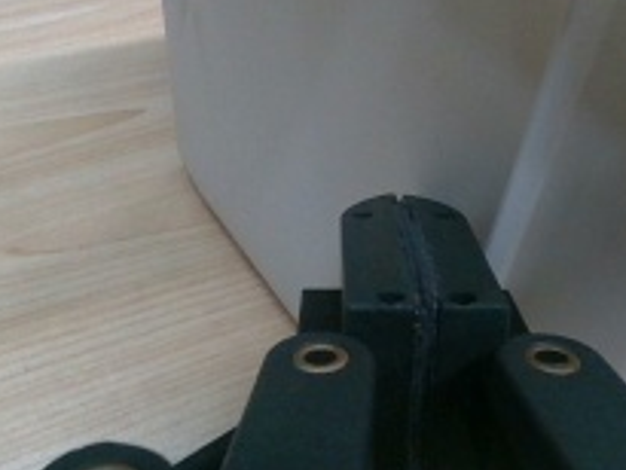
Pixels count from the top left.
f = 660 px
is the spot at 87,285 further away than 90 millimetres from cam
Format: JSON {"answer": true}
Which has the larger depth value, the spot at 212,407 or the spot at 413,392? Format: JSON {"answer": "spot at 212,407"}
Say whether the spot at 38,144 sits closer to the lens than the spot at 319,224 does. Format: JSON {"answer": false}
